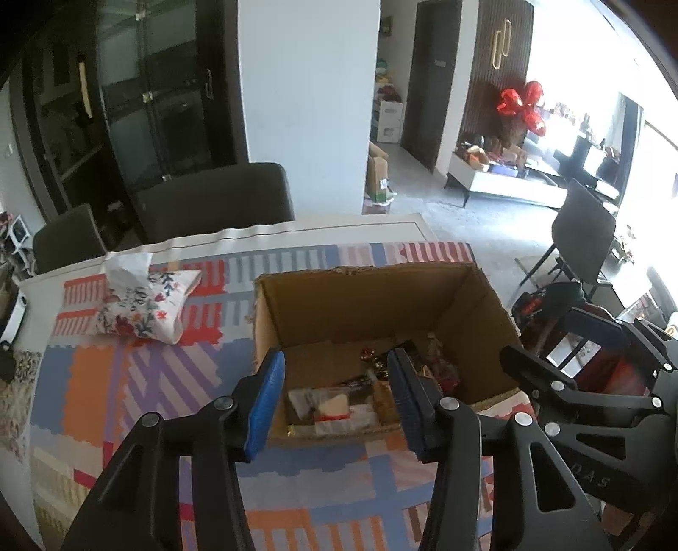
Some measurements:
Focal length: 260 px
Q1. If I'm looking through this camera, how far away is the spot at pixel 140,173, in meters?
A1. 1.059 meters from the camera.

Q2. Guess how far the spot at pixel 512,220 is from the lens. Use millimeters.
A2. Close to 1977 millimeters.

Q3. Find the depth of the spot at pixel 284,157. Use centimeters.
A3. The spot at pixel 284,157 sits about 113.2 centimeters away.

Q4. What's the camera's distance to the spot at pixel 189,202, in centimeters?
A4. Roughly 51.6 centimeters from the viewpoint.

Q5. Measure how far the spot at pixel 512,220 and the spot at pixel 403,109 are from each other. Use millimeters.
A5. 1945 millimeters

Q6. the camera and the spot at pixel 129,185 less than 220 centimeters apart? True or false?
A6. True.

